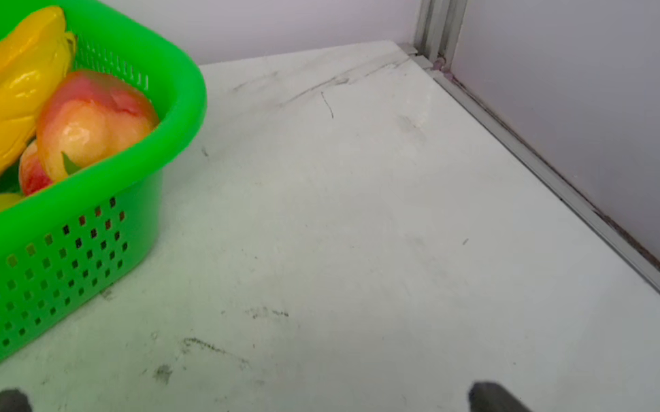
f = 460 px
Q1. Is distance camera to the spot at (166, 97) smaller than 4 inches?
a: Yes
b: No
A1. b

Q2. Would you say the spot at (595, 27) sits under 20 inches away from the camera?
a: Yes
b: No
A2. a

Q3. What is the depth value of the spot at (64, 51)?
a: 41.0 inches
b: 24.4 inches
c: 14.6 inches
d: 8.7 inches
A3. d

Q4. Ranking the spot at (214, 77) and the spot at (21, 221) by distance from the camera, which comes out farther?
a: the spot at (214, 77)
b: the spot at (21, 221)
A4. a

Q5. Depth of the spot at (84, 152) from the viewer?
a: 4.5 inches
b: 7.4 inches
A5. b

